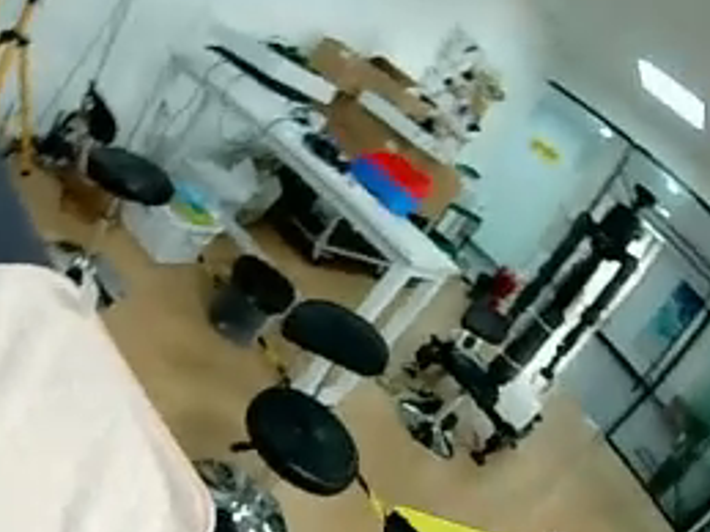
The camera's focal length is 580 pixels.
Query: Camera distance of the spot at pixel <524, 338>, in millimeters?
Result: Around 2541 mm.
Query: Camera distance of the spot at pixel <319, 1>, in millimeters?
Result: Around 2729 mm.
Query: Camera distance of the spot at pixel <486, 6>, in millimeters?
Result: Around 3535 mm.
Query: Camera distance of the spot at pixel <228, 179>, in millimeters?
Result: Around 2540 mm.
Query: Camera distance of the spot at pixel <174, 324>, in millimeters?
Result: Around 1827 mm.
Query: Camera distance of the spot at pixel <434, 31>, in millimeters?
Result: Around 3385 mm.
